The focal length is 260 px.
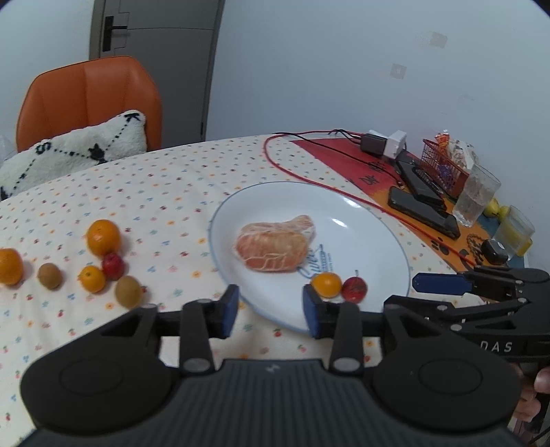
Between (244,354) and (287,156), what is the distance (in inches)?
15.00

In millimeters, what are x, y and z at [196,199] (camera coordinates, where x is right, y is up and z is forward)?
(-98, 38, 321)

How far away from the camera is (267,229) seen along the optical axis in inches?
10.61

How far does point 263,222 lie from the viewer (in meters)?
0.282

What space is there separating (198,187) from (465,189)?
0.520 m

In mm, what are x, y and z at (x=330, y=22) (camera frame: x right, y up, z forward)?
(248, 877, 800)

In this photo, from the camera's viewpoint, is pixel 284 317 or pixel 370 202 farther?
pixel 370 202

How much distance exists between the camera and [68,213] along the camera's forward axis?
0.831 feet

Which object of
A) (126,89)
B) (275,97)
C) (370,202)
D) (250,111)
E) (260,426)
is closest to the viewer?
(260,426)

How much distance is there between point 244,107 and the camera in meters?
1.428

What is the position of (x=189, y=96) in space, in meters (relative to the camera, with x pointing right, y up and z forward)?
(-0.611, 0.980, 1.634)

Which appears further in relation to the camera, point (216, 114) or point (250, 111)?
point (216, 114)

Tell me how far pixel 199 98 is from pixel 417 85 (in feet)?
5.107

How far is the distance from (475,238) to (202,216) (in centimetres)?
52.9

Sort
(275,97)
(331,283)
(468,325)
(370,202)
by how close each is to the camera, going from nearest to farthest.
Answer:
(468,325)
(331,283)
(370,202)
(275,97)

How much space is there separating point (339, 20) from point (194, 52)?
1.117m

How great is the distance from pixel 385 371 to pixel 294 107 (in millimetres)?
1251

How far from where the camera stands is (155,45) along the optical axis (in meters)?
1.214

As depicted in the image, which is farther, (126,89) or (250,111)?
(250,111)

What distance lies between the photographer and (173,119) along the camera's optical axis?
1.679 meters

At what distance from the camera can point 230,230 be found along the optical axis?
25.6 cm

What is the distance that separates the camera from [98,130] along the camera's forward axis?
564 mm

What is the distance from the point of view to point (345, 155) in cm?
55.6
